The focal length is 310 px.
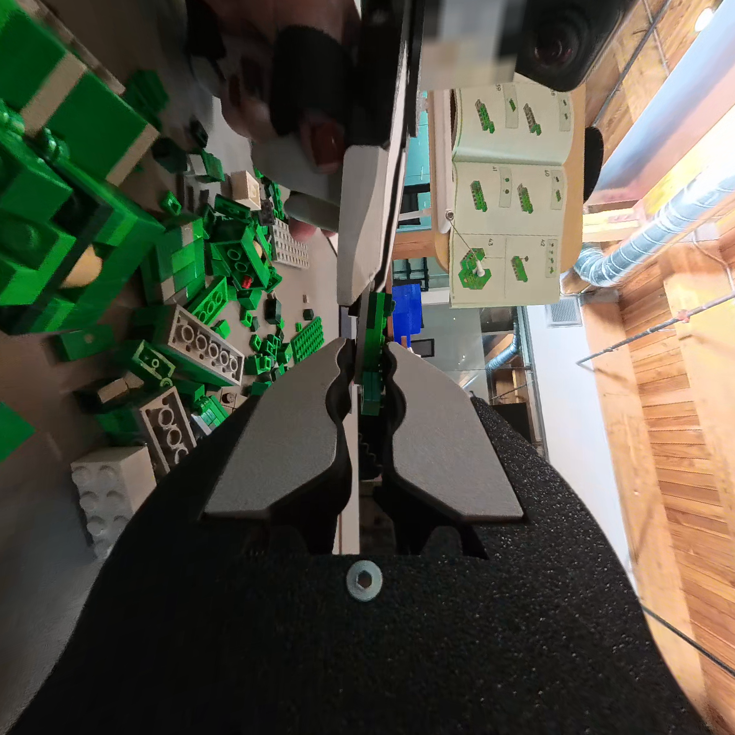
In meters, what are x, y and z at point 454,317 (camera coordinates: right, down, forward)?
(1.175, -0.671, 4.142)

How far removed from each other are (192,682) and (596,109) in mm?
5762

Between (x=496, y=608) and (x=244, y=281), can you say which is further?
(x=244, y=281)

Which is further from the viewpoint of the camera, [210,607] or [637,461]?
[637,461]

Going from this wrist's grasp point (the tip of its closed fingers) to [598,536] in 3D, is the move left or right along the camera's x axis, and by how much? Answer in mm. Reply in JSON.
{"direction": "right", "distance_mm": 44}

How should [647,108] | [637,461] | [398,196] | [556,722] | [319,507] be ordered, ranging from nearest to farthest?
[556,722], [319,507], [398,196], [647,108], [637,461]

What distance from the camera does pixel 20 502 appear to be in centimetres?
7.7

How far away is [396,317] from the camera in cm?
188.3

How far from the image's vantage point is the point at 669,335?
303.9cm

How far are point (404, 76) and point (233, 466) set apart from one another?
151 mm

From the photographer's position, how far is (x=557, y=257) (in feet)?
1.51

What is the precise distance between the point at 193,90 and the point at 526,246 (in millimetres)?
434

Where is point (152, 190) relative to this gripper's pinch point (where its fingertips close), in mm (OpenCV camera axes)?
(-87, -61, -20)

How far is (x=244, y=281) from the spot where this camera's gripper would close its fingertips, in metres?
0.08

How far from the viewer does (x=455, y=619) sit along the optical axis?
45 millimetres

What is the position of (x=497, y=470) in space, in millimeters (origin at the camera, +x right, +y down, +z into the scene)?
(30, 24, 72)

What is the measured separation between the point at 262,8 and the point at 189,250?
0.309ft

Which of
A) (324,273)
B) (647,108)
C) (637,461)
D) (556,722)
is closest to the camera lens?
(556,722)

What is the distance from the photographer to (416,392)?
0.10m

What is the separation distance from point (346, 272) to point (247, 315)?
0.10 m

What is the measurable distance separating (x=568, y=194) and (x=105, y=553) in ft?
1.98

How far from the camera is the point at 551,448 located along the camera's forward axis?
3.57m

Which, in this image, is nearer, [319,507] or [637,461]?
[319,507]

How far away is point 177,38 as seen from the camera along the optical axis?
143 millimetres

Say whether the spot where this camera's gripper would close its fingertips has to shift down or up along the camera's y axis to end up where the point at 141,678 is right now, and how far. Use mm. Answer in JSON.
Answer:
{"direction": "down", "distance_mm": 50}

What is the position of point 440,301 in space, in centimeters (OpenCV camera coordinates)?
(96.3, -87.6, 409.3)

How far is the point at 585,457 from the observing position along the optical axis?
11.412 feet
